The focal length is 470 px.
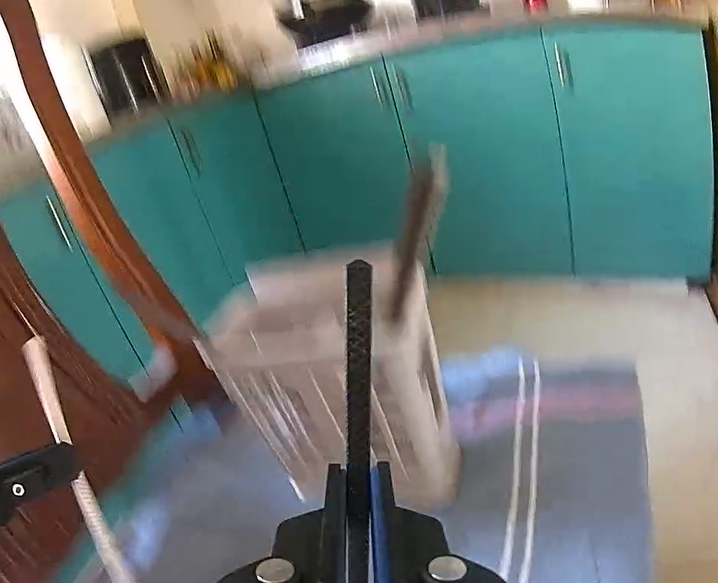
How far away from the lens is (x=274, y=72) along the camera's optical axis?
1.274 metres

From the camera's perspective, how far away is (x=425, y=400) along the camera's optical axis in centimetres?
27.8

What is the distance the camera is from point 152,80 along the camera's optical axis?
1.185m

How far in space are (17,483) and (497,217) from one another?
4.140ft

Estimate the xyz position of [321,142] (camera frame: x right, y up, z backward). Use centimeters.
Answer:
(-11.0, 44.3, -134.6)

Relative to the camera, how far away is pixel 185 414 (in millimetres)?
433

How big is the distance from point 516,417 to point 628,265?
1056 millimetres

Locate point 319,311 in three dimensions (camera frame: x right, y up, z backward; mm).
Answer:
(-28, -14, -338)

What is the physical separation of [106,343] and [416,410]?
819 mm

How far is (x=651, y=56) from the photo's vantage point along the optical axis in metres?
0.879

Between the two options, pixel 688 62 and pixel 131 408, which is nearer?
pixel 131 408

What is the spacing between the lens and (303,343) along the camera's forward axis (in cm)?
27.4

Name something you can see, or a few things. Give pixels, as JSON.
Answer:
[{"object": "black stick", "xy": [357, 352]}]

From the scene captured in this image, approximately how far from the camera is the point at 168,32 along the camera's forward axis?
1.586 m

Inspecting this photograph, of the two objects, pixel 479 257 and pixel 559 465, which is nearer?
pixel 559 465

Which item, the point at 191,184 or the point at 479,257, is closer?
the point at 191,184

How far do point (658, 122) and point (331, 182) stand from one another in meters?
0.943

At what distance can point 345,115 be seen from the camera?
1.275m
